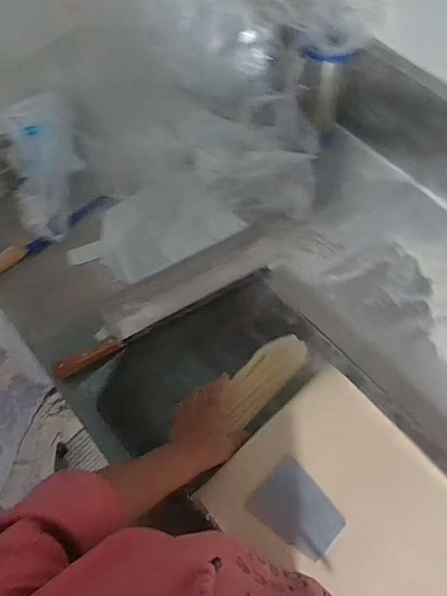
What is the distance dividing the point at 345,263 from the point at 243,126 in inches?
13.37

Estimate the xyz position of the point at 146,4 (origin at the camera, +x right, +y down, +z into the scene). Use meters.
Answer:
(-0.134, -0.515, 0.708)

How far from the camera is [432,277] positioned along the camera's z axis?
773 millimetres

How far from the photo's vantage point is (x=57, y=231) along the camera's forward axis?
78.2cm

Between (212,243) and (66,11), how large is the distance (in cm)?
46.9

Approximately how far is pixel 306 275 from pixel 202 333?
0.742 ft

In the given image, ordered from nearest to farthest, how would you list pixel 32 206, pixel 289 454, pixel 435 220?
pixel 289 454 → pixel 32 206 → pixel 435 220

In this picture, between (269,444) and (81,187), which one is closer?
(269,444)

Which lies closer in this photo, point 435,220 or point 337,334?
point 337,334

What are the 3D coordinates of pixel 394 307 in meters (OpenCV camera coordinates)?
(0.317, 0.017, 0.750)

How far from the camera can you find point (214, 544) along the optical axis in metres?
0.313

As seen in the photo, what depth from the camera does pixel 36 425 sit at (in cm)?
146.2

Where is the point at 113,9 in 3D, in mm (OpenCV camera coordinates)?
(-194, -505, 708)

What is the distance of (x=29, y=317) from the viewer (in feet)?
2.422

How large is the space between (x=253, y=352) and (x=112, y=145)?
0.499m

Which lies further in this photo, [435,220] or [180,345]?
[435,220]

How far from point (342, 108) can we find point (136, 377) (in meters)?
0.692

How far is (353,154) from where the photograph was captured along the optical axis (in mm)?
861

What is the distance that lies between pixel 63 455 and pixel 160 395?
98.0cm

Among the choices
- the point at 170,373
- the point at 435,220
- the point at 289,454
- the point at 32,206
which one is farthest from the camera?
the point at 435,220

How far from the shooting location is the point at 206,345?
0.695 m

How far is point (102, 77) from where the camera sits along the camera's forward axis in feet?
2.496

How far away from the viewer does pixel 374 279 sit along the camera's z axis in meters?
0.772
